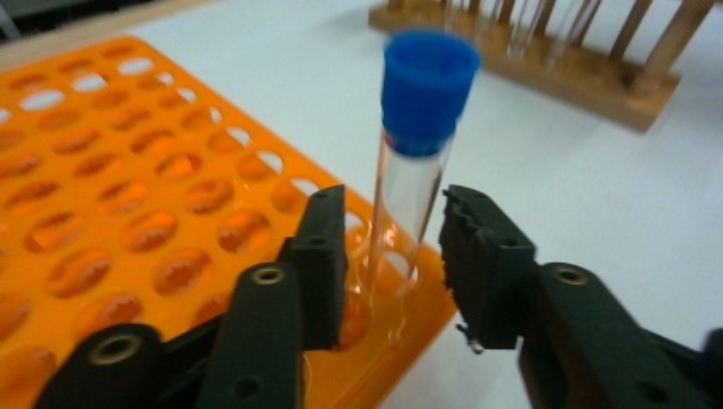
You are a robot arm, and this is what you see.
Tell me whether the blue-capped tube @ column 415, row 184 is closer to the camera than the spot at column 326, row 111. yes
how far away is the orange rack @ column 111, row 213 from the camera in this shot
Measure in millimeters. 129
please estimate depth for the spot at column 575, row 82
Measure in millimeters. 257
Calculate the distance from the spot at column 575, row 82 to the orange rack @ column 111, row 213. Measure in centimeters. 28.4
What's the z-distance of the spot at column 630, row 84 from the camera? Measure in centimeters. 25.6
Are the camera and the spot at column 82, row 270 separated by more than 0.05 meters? yes
